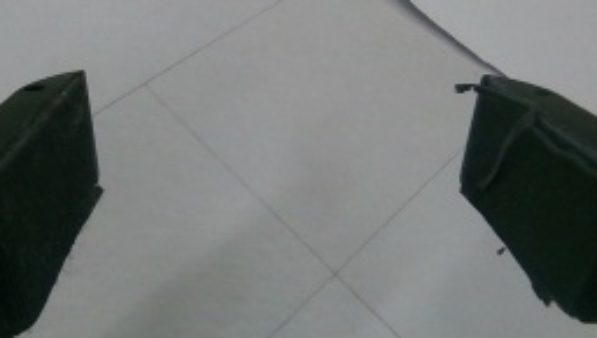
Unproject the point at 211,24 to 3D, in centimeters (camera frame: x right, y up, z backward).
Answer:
(-3.4, 5.7, -19.4)

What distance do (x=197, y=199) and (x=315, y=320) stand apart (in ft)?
0.16

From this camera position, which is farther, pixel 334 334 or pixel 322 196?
pixel 322 196

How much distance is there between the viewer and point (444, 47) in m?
0.20

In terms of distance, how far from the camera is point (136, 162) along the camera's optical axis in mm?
158

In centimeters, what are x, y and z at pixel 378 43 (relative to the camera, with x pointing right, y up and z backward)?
(3.1, 4.9, -20.1)

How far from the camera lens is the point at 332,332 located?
0.14 meters

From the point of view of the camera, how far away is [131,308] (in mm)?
135

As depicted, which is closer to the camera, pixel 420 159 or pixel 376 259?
pixel 376 259

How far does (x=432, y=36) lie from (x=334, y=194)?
86 mm

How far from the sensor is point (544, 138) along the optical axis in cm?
8.7

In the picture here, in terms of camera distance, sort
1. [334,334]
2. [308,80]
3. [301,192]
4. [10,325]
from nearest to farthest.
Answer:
1. [10,325]
2. [334,334]
3. [301,192]
4. [308,80]

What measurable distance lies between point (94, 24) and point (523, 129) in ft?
0.52

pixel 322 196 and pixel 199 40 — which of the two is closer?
pixel 322 196

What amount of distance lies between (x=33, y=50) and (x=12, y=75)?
0.52 inches

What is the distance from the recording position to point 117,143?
16.0 cm

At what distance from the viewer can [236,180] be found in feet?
0.53

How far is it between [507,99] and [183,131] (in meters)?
0.10

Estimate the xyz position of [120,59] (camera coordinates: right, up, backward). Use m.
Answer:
(-0.065, 0.040, -0.179)

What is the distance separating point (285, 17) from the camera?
20.1cm

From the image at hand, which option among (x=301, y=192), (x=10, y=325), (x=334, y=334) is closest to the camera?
(x=10, y=325)

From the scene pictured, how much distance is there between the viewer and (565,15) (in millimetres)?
223

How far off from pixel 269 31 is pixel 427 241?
0.321 ft
